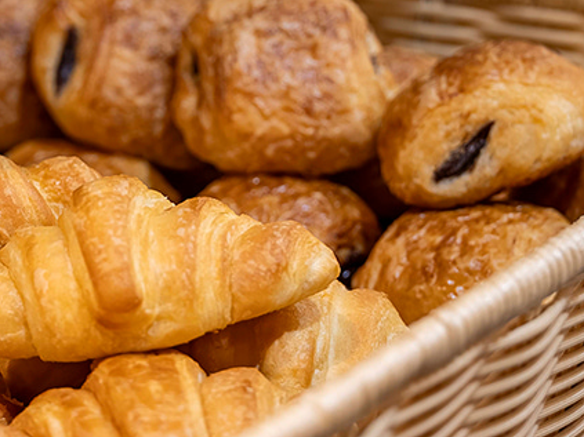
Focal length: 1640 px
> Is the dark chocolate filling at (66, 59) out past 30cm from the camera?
Yes
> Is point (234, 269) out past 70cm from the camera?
No
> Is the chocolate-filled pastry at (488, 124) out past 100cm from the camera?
No
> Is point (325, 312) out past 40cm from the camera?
Yes
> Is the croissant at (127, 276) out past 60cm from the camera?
No
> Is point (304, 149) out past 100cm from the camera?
No
